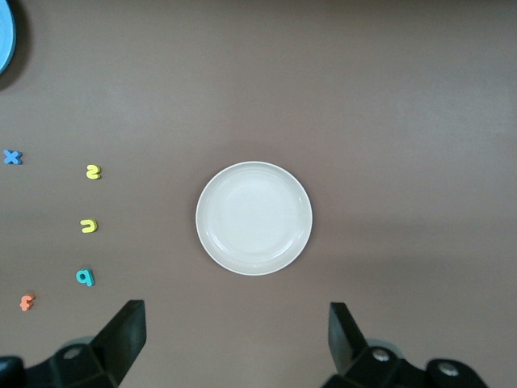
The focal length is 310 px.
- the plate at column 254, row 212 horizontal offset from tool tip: right: 3 mm
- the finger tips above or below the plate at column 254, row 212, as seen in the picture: below
